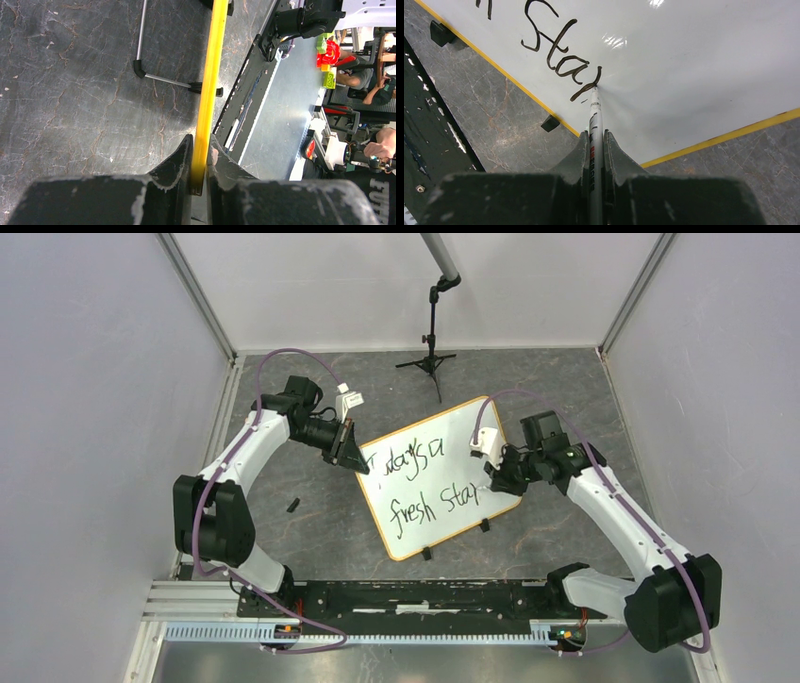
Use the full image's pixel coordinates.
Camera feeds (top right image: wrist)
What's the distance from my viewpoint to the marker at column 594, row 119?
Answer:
14.9 cm
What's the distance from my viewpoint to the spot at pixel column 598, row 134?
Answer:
12.8 cm
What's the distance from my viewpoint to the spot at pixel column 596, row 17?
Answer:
14.2 cm
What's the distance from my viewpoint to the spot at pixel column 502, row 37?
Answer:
19.3 cm
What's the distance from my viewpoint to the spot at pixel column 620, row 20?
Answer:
13.7 cm
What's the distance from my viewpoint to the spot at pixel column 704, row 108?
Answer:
15.1 cm
